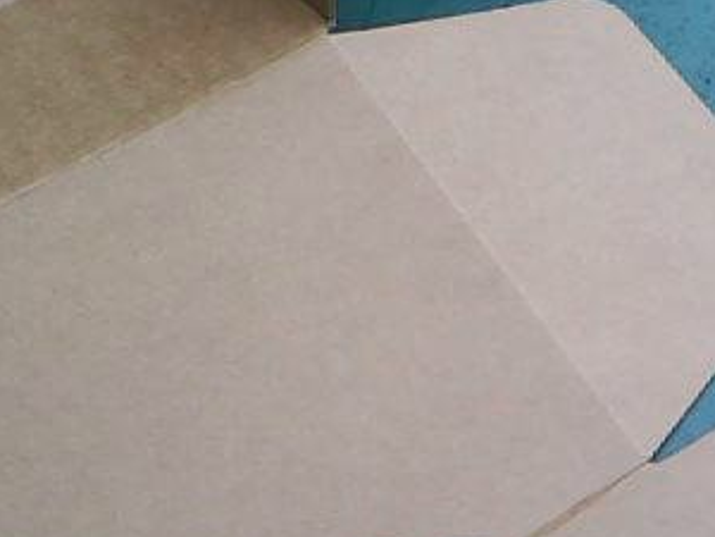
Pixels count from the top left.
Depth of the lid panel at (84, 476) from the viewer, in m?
Close to 0.335 metres.
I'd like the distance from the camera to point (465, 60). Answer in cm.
I'd say 42.0 centimetres.
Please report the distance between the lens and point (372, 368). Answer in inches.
About 13.9 inches.
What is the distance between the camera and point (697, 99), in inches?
16.3 inches.
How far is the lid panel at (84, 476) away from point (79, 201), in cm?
Straight line: 9.4 centimetres.
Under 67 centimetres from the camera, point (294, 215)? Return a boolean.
True
